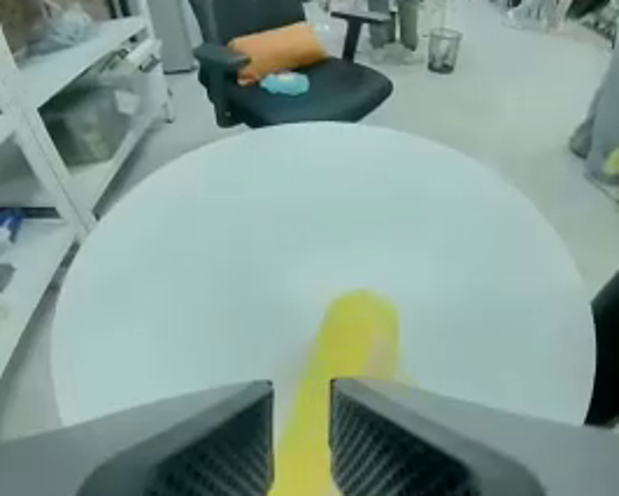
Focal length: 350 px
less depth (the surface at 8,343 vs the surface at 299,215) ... surface at 299,215
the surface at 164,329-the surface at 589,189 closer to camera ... surface at 164,329
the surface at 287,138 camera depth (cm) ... 45.8
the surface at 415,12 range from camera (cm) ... 206.2
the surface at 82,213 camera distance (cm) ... 106.0
